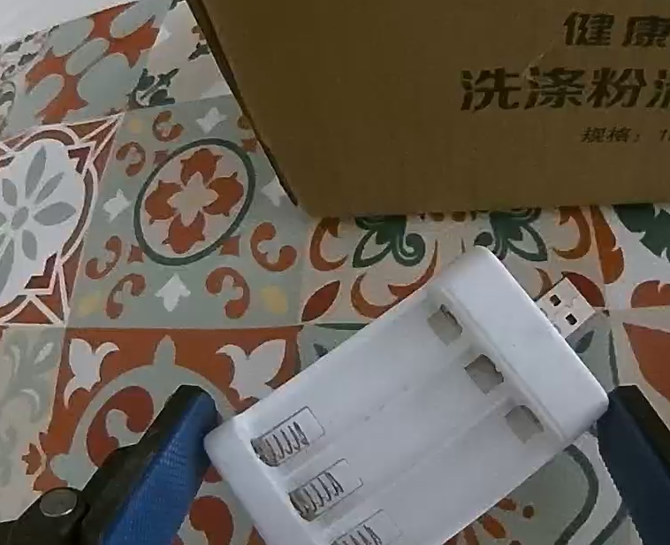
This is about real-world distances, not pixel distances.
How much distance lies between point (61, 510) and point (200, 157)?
155mm

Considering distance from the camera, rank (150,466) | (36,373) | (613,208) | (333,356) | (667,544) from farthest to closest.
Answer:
(36,373), (613,208), (333,356), (150,466), (667,544)

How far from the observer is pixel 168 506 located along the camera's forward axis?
3.65 inches

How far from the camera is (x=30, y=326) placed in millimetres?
191

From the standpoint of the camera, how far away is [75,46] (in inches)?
10.54

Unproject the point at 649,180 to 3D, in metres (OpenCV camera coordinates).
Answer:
(0.091, -0.027, 0.137)

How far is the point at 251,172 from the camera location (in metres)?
0.20

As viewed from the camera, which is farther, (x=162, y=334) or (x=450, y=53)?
(x=162, y=334)

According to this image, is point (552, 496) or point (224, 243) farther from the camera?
point (224, 243)

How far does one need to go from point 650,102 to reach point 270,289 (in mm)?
124

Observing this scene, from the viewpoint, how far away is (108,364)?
0.18m

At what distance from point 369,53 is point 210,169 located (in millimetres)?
109

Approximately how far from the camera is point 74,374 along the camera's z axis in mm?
177

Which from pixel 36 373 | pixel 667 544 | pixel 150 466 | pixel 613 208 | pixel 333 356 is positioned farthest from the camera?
pixel 36 373

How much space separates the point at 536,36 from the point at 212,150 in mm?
139

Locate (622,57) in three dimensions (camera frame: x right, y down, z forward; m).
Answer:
(0.061, -0.046, 0.098)

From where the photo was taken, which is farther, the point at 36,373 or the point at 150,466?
the point at 36,373

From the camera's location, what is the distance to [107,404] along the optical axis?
0.17 metres

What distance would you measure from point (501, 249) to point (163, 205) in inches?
4.88

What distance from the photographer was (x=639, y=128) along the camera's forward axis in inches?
4.65

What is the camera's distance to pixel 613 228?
15.6 centimetres

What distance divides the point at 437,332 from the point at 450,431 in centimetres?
2.1

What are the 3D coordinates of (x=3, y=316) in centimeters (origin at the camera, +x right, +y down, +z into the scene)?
(-13.9, 1.9, 19.6)
